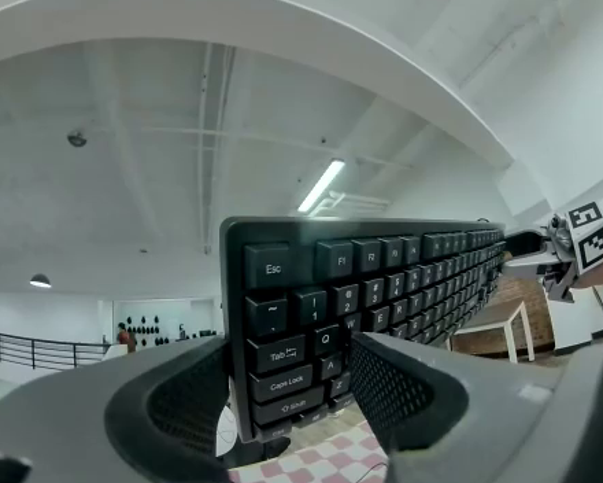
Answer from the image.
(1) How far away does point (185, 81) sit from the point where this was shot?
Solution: Around 1.6 m.
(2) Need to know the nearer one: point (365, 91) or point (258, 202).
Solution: Point (365, 91).
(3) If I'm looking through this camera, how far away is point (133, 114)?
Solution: Around 1.8 m.
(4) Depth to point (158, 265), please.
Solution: Around 5.2 m.
